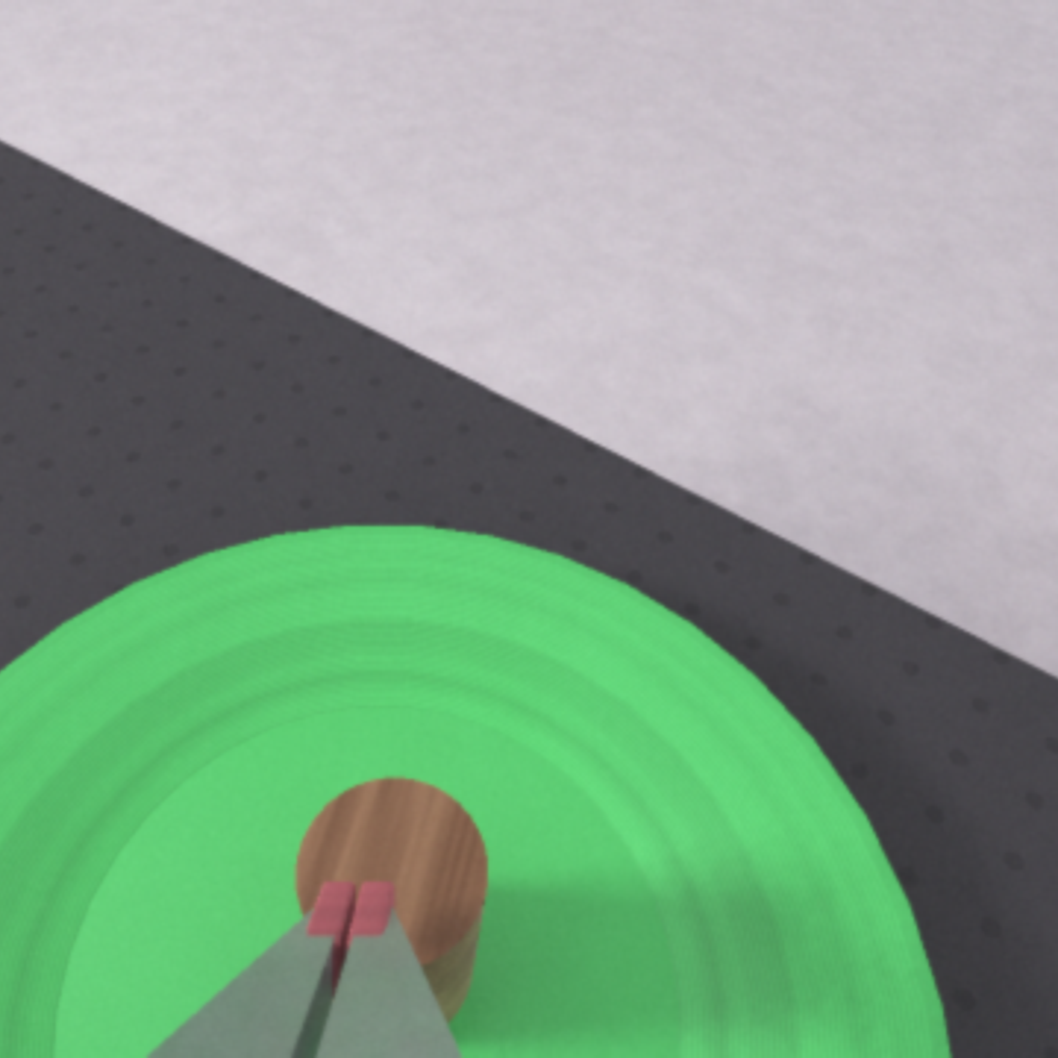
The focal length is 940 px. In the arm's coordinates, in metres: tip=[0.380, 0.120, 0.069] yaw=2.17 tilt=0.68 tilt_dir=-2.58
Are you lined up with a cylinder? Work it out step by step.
Cylinder: pixel (421, 868)
Where the gripper would land if it went straight down: (361, 923)
Offset right in the image ≈ 0.010 m
Offset up in the image ≈ 0.009 m
Image right, in the arm's axes = (cos(yaw), sin(yaw)) = (cos(2.17), sin(2.17)) = (-0.564, 0.826)
Image up, in the arm's axes = (-sin(yaw), cos(yaw)) = (-0.826, -0.564)
Move = offset right × image right + offset up × image up = 0.010 × (-0.564, 0.826) + 0.009 × (-0.826, -0.564) = (-0.013, 0.003) m
New position = tip + move = (0.380, 0.120) + (-0.013, 0.003) = (0.367, 0.123) m
Distance to move = √((-0.013)² + 0.003²) = 0.013 m
Lined up (within 0.02 m)? 0.013 < 0.02, so yes
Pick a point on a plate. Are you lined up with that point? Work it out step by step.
Plate: pixel (312, 686)
Where the gripper would land if it went straight down: (361, 923)
Offset right in the image ≈ -0.019 m
Offset up in the image ≈ 0.075 m
Image right, in the arm's axes = (cos(yaw), sin(yaw)) = (cos(2.17), sin(2.17)) = (-0.564, 0.826)
Image up, in the arm's axes = (-sin(yaw), cos(yaw)) = (-0.826, -0.564)
Move = offset right × image right + offset up × image up = -0.019 × (-0.564, 0.826) + 0.075 × (-0.826, -0.564) = (-0.051, -0.058) m
New position = tip + move = (0.380, 0.120) + (-0.051, -0.058) = (0.329, 0.062) m
Distance to move = √((-0.051)² + (-0.058)²) = 0.077 m
Lined up (within 0.02 m)? 0.077 ≥ 0.02, so no
